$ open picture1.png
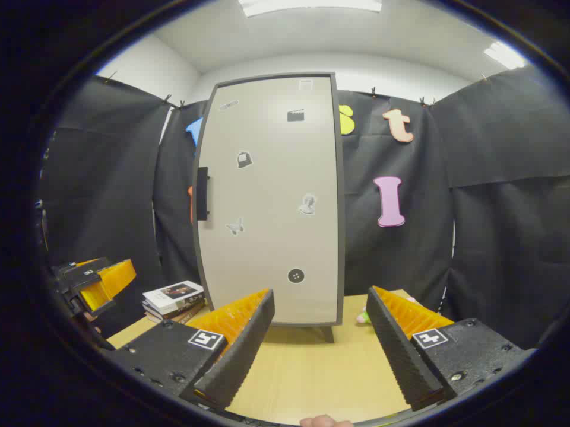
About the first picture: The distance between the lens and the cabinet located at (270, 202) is forty-six centimetres.
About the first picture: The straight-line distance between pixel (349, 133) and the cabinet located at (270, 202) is eighty-two centimetres.
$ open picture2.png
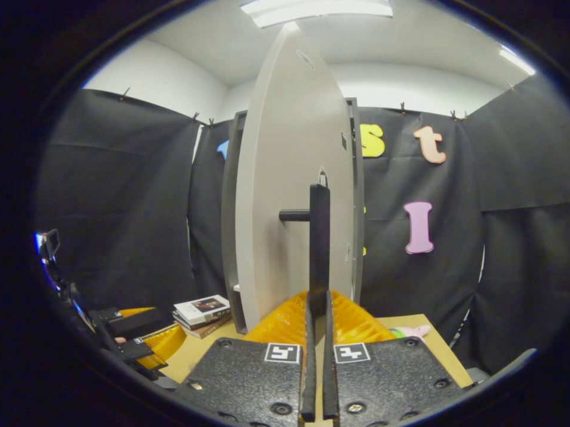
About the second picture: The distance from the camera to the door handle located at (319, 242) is twelve centimetres.
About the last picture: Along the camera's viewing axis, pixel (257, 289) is twelve centimetres out.
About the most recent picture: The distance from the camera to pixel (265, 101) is thirteen centimetres.
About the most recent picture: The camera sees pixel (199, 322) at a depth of sixty-one centimetres.
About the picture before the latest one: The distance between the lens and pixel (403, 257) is ninety-two centimetres.
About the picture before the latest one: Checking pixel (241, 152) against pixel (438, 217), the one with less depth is pixel (241, 152).
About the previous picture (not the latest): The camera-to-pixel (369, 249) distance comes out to ninety-six centimetres.
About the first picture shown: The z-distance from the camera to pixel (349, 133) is ninety-eight centimetres.
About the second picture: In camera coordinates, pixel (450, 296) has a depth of sixty-eight centimetres.
